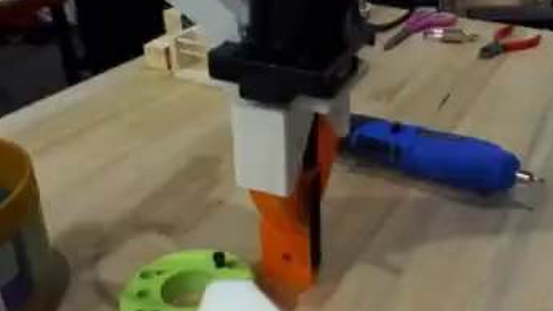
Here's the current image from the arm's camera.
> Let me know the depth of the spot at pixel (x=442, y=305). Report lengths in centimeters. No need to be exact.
Approximately 39 cm.
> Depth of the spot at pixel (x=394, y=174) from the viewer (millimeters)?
Depth: 542 mm.
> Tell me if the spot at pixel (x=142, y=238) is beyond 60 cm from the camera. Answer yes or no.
no
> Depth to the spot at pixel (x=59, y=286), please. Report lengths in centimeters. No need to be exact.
Somewhere near 43 cm.
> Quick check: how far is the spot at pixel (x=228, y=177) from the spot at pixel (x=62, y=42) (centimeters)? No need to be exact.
Roughly 245 cm.
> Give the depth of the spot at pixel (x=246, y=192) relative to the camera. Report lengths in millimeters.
Somewhere near 528 mm.
